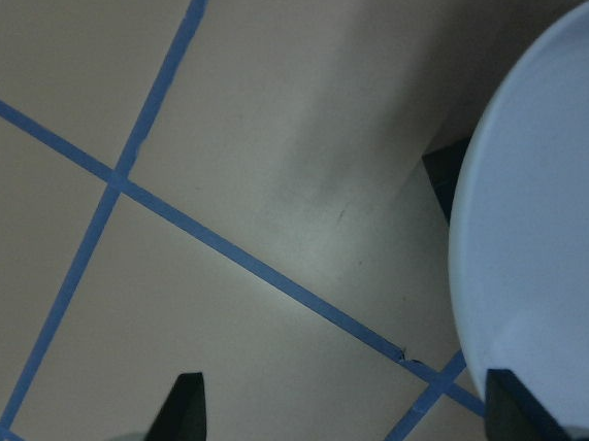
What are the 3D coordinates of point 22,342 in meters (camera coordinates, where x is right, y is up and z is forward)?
(-0.198, -0.089, 0.353)

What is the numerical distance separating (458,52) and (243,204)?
0.147 m

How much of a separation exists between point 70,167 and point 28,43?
77mm

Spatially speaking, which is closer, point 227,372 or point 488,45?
point 488,45

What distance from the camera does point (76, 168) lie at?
306 mm

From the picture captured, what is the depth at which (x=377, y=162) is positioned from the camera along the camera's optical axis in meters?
0.268

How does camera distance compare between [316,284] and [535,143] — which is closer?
[535,143]

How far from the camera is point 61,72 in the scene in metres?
0.290

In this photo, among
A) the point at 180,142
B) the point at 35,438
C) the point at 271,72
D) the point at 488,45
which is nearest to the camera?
the point at 488,45

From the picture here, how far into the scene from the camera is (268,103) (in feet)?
0.889

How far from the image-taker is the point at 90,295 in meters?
0.330

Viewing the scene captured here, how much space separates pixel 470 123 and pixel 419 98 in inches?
1.20

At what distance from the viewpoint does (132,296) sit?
1.061 ft

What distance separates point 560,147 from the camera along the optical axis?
199 mm

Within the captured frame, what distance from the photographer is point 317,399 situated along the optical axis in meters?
0.317

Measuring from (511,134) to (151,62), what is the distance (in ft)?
0.657

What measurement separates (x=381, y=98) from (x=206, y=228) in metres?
0.131

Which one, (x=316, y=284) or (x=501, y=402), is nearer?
(x=501, y=402)

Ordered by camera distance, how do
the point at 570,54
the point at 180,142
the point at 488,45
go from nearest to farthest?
the point at 570,54, the point at 488,45, the point at 180,142

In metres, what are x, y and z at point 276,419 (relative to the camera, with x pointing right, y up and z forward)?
(-0.012, -0.136, 0.328)

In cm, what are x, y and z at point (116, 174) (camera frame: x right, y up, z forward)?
(-11.2, 2.9, 30.1)

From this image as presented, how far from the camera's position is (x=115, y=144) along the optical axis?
29.6cm

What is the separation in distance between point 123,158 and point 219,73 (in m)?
0.081
